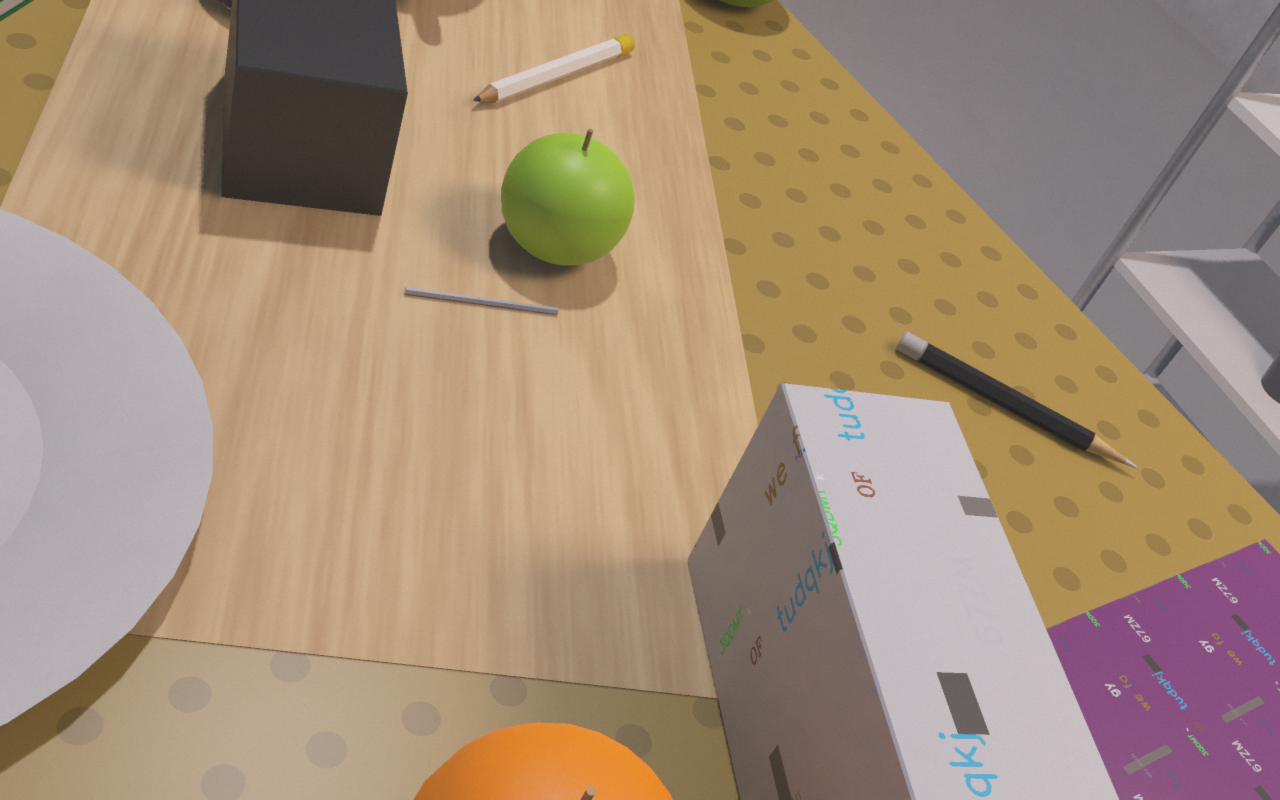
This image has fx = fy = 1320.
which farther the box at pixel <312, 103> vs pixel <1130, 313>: pixel <1130, 313>
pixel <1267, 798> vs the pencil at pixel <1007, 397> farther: the pencil at pixel <1007, 397>
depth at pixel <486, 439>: 516 millimetres
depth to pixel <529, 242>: 581 millimetres
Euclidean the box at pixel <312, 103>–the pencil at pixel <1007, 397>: 341 millimetres
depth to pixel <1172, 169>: 1443 millimetres
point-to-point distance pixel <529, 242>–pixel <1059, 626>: 271 millimetres
